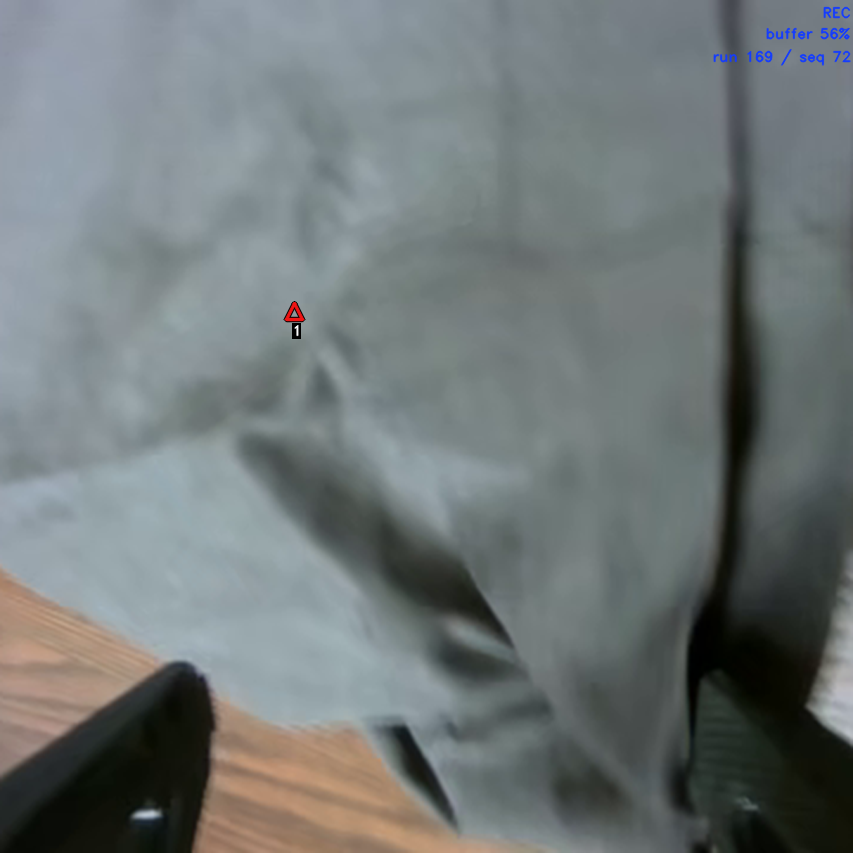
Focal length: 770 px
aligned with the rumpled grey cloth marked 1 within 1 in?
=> No
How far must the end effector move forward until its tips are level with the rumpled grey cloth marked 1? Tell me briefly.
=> Still 3.5 in.
